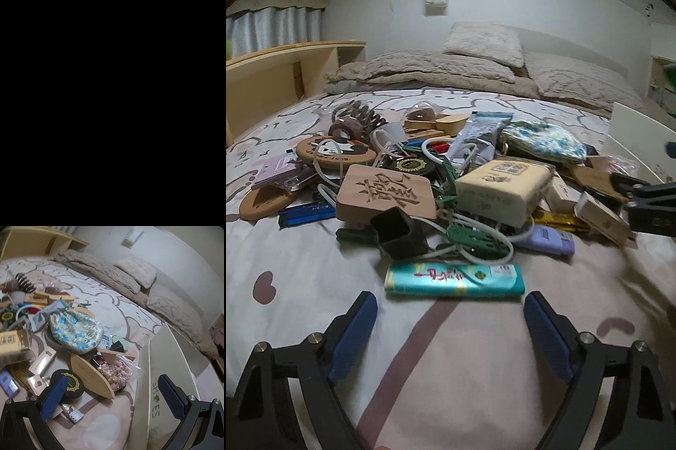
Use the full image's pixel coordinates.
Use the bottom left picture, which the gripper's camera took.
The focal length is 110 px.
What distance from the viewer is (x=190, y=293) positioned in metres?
0.938

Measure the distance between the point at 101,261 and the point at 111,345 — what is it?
0.821 m

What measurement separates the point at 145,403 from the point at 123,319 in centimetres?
33.0

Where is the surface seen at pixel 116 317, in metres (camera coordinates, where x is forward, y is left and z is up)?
(0.390, -0.015, 0.075)

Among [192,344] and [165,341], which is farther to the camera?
[192,344]

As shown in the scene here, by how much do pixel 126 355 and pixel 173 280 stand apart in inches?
47.35

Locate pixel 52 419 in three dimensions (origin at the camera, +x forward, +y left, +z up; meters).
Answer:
(0.089, 0.077, -0.101)

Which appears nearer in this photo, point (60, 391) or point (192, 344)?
point (60, 391)

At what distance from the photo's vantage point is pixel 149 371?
0.598 feet

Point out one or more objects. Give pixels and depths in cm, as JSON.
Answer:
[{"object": "oval wooden tray", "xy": [92, 374], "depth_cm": 14.8}, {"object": "white shoe box", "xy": [167, 364], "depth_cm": 15.2}, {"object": "blue-patterned pouch", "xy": [76, 332], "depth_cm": 18.0}, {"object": "black round tin", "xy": [73, 386], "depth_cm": 12.3}]

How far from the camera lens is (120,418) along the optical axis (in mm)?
131

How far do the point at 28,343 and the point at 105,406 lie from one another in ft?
0.487

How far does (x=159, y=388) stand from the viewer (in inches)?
3.77

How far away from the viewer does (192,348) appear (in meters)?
0.258

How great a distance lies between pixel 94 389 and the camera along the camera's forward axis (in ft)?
0.466

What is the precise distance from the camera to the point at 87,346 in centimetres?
16.7

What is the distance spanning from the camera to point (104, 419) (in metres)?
0.122

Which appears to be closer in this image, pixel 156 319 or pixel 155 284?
pixel 156 319
